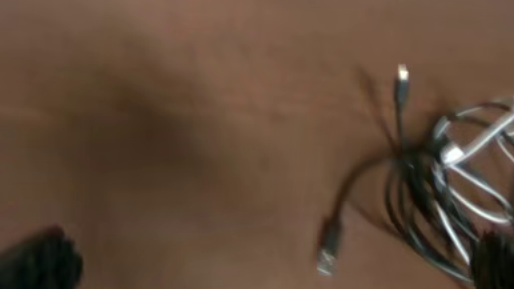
<question>Does the small plug at <332, 232> lie left or right of the jaws?</question>
<answer>right</answer>
<question>Tell me the distance from the viewpoint to the small plug at <332, 232>. Answer in cm. No need to be exact. Number only.</question>
<answer>34</answer>
